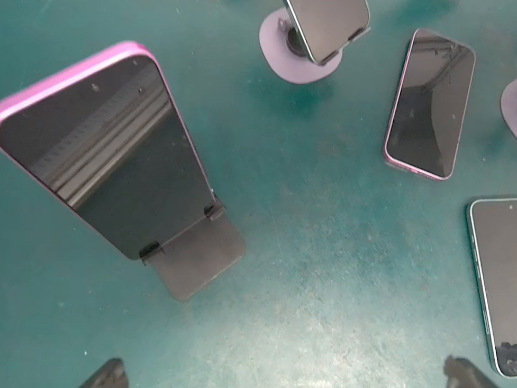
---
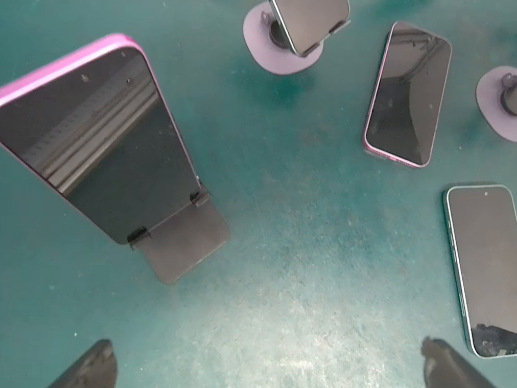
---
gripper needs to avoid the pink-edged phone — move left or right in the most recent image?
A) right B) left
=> A
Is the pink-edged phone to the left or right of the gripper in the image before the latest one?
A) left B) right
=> A
